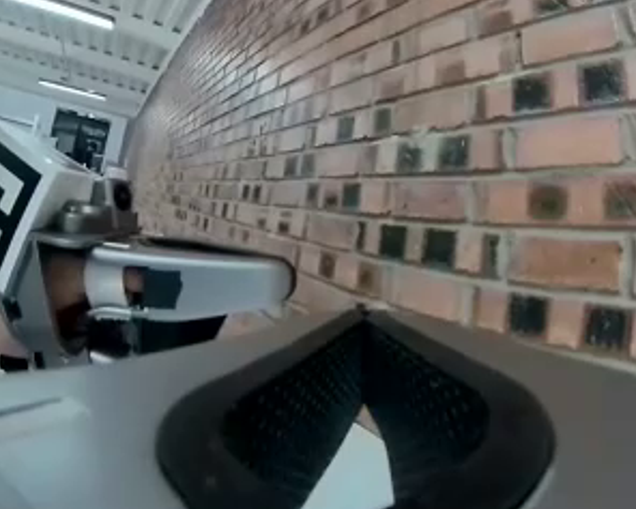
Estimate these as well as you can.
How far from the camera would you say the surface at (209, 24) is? About 161 cm.
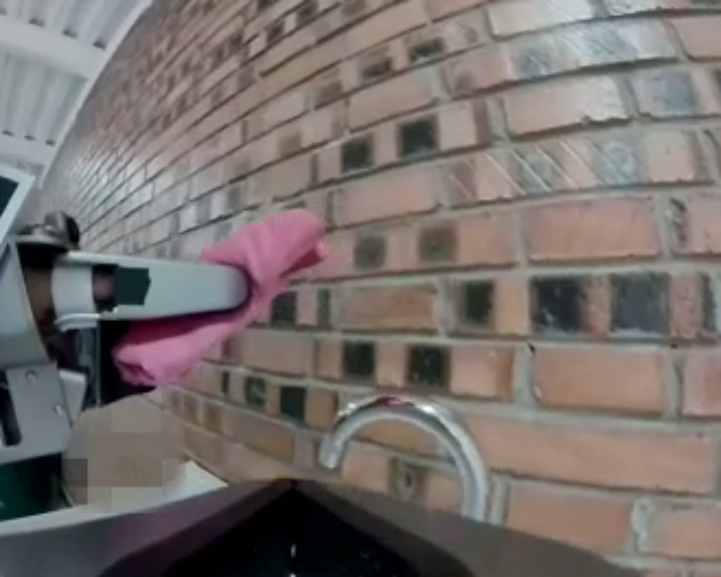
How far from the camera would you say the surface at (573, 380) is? About 26 cm.
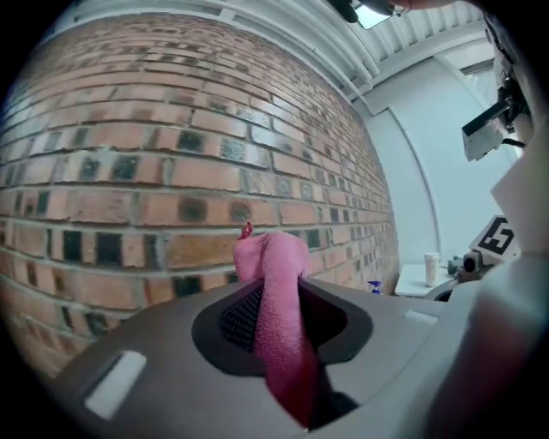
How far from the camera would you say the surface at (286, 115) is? About 34 cm.
